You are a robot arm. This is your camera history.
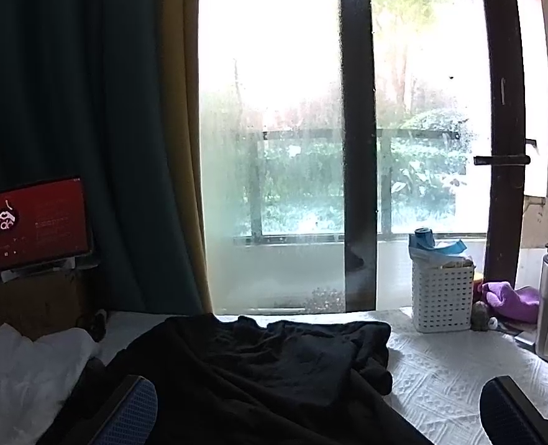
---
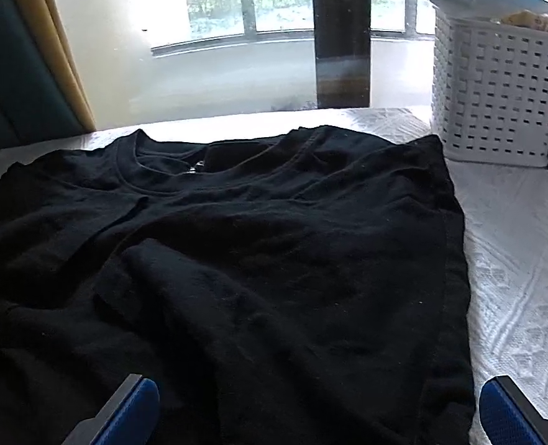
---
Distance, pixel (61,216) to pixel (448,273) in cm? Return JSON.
{"value_cm": 26.4}
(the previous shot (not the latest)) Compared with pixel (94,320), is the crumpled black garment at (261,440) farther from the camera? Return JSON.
{"value": false}
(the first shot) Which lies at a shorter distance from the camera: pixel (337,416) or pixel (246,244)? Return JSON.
{"value": "pixel (337,416)"}
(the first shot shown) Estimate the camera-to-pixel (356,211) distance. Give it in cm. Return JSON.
{"value_cm": 75.3}
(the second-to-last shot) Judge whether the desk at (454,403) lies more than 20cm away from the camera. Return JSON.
{"value": true}
